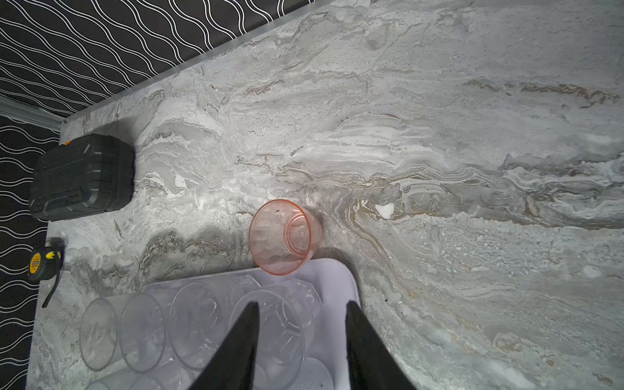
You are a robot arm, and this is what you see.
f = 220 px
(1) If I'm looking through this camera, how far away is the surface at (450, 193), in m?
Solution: 0.244 m
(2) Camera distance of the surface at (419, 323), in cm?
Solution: 23.6 cm
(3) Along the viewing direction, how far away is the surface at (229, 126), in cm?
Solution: 37.9 cm
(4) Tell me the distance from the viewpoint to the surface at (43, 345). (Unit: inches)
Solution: 18.7 in
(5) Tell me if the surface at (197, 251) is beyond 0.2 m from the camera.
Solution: yep
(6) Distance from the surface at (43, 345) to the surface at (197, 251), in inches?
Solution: 18.2 in
